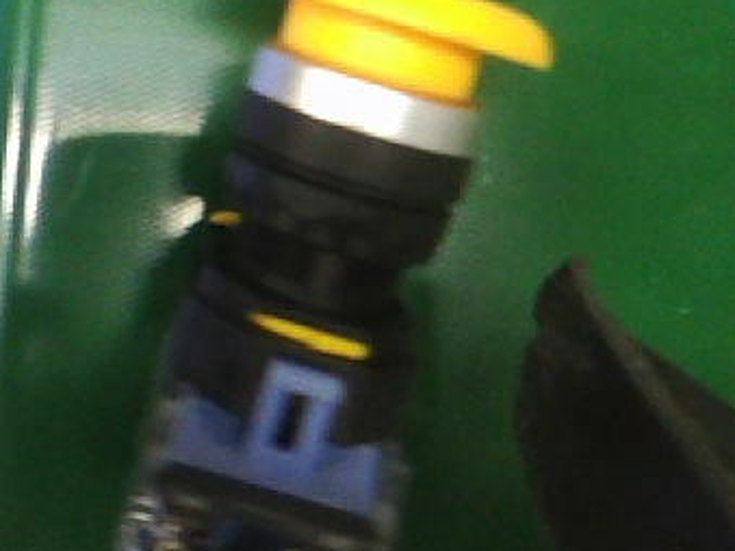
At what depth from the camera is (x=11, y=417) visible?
0.152m

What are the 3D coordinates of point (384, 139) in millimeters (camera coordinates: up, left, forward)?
(16, -2, 124)

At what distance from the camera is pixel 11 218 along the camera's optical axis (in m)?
0.151

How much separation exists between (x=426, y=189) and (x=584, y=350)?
1.11 inches

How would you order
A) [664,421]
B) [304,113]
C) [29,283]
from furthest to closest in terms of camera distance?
[29,283] > [304,113] > [664,421]

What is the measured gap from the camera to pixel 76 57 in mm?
150

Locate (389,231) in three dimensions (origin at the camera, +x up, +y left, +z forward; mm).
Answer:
(5, -3, 127)

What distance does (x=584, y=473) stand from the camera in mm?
110

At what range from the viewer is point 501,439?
0.550ft

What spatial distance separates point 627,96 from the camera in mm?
169

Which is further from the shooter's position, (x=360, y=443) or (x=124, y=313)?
(x=124, y=313)

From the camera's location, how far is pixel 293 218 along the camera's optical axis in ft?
0.408

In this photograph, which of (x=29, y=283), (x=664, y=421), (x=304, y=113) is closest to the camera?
(x=664, y=421)

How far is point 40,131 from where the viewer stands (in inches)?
5.91

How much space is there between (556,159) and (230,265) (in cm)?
6.0

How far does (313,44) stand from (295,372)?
0.039 meters

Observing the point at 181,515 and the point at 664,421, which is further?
the point at 181,515

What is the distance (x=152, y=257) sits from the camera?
0.507 feet

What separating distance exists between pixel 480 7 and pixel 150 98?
0.053 meters

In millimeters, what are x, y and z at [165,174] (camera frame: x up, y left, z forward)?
(15, 30, 154)

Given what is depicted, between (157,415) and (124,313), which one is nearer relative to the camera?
(157,415)

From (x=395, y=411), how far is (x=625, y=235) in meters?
0.056
